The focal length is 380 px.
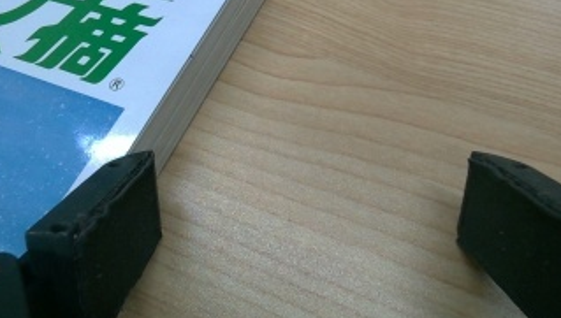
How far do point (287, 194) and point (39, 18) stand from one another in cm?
9.2

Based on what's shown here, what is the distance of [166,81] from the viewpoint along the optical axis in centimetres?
10.2

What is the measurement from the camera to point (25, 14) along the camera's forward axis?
11.4cm

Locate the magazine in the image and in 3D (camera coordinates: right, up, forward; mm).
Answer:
(36, 69), at (-68, 25, 104)

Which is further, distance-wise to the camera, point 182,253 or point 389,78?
point 389,78

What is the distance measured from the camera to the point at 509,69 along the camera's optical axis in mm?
129

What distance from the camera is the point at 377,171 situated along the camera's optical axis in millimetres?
112

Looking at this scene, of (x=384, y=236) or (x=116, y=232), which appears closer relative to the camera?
(x=116, y=232)

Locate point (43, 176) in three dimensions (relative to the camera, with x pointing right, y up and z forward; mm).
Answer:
(-56, -4, 90)

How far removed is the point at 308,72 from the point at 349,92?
0.015m

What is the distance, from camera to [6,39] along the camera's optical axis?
0.361 feet

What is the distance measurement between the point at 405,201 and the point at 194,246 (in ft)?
0.196

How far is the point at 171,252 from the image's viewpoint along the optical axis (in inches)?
4.02

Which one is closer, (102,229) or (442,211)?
(102,229)

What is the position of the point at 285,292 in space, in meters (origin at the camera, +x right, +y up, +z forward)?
(0.001, -0.034, 0.098)

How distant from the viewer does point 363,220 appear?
106 millimetres

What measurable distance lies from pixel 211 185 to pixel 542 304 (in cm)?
8.1

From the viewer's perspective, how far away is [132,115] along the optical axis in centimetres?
9.7
